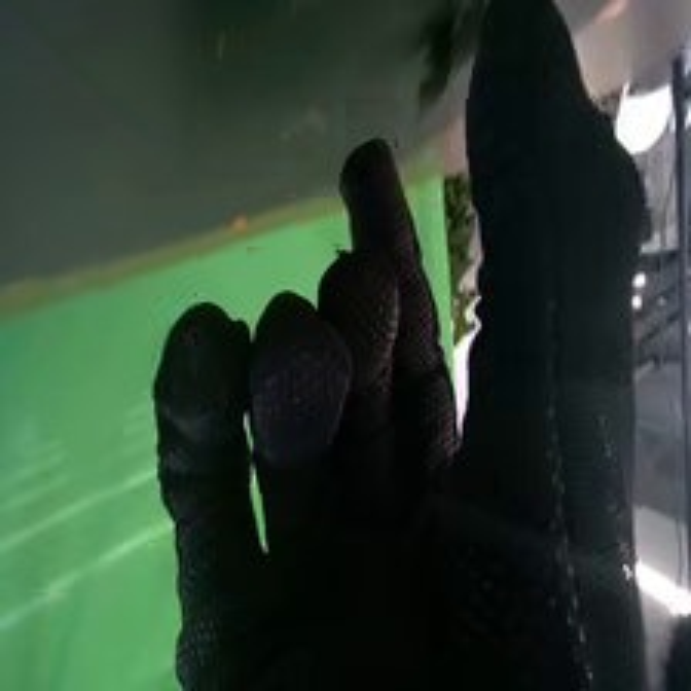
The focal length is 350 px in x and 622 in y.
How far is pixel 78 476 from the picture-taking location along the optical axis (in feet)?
3.358

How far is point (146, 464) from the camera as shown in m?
1.105

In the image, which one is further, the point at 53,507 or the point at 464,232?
the point at 464,232

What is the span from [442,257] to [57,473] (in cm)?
134.9

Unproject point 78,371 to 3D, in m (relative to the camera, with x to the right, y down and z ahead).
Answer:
(-0.788, 0.047, 1.008)

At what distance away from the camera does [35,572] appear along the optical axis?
97.8 cm

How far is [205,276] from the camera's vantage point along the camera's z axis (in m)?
1.132

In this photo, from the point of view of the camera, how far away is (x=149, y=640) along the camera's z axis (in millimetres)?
1151

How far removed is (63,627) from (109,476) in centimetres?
26.4

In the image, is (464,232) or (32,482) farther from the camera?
(464,232)

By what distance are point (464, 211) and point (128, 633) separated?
8.763 feet

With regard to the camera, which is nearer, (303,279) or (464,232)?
(303,279)

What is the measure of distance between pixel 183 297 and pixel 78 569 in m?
0.544

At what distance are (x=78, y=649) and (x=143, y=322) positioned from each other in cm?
58.0

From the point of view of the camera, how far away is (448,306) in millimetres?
1412

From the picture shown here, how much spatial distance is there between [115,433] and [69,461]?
0.121m

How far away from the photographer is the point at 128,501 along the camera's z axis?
1087mm

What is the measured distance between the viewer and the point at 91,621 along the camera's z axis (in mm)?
1052

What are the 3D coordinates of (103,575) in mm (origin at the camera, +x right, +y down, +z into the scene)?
(-757, 403, 1065)

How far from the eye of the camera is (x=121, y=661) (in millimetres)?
1107

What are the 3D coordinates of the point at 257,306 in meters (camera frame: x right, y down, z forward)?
(-0.312, -0.070, 1.192)
